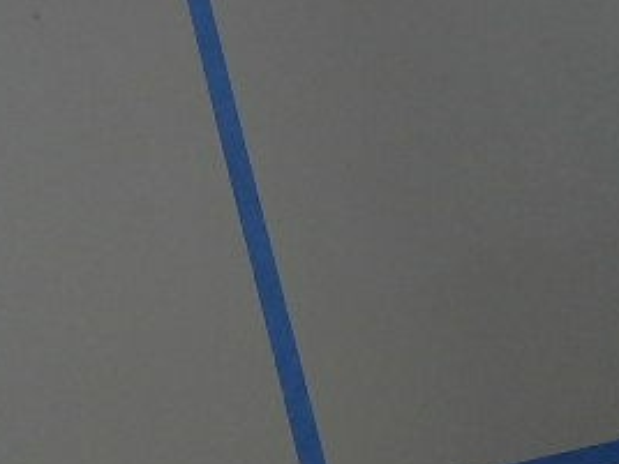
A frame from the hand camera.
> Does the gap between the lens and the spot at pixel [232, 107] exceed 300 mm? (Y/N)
Y
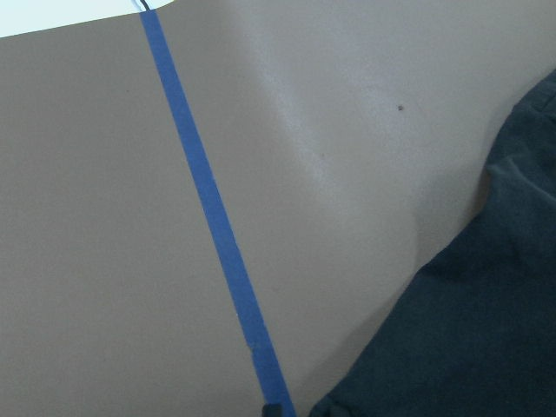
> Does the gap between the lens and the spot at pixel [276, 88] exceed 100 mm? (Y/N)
Y
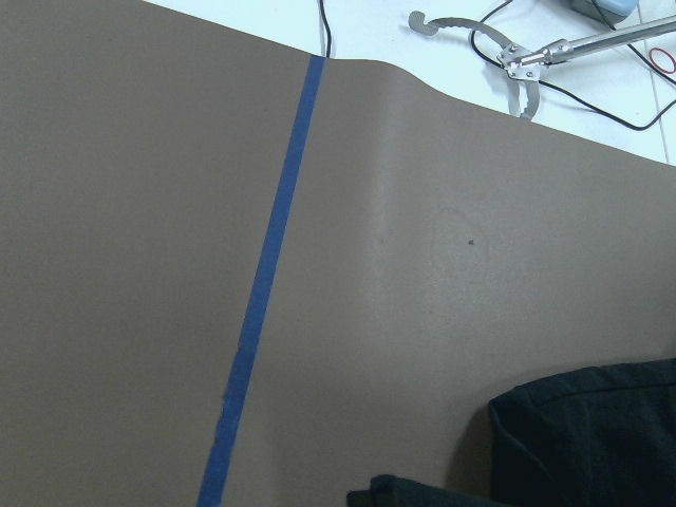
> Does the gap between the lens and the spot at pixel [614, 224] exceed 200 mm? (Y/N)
Y
